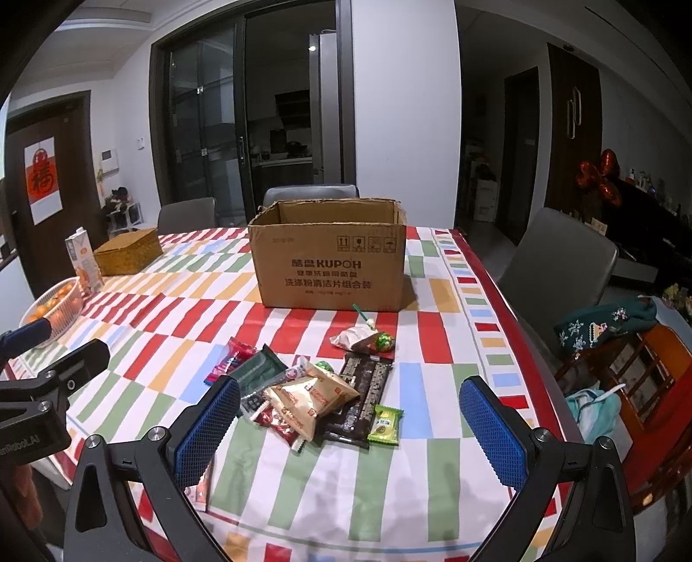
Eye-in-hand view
camera distance difference the spot at <425, 483> vs the spot at <467, 409>:
10.4 centimetres.
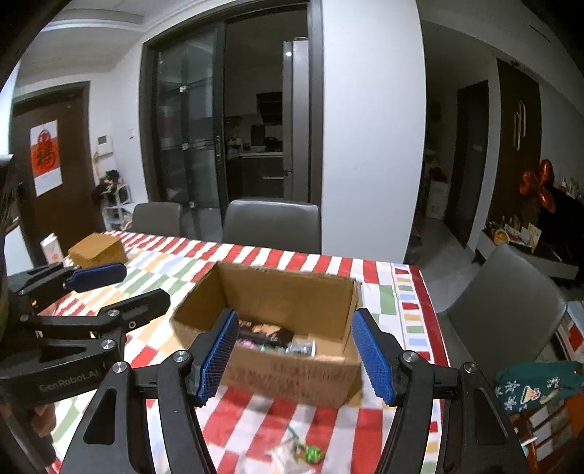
camera distance difference the spot at <419, 136> vs the spot at <419, 302>:
54.4 centimetres.
